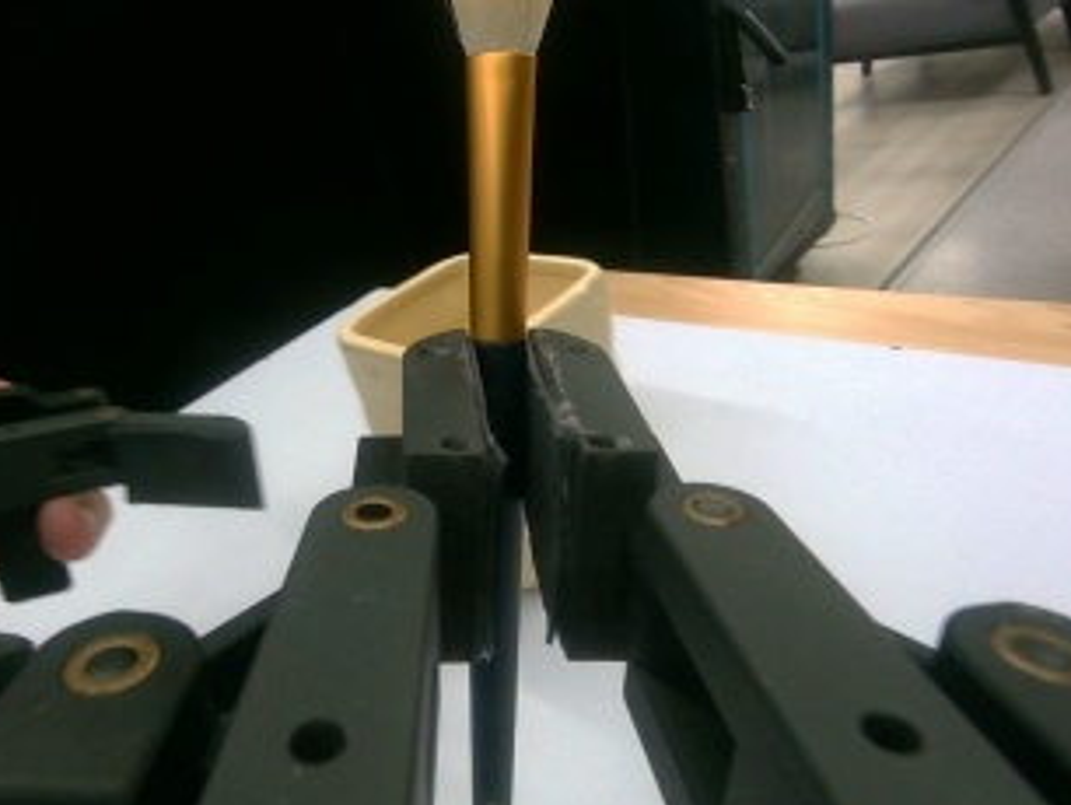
Question: For a loop over y counting down from height-1 in top-left-origin pixel coordinates, which is reached first, the paintbrush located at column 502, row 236 or the gold ferrule?
Answer: the paintbrush

Question: After mirroring the image top-to-bottom, which would appear higher, the gold ferrule or the paintbrush?
Answer: the paintbrush

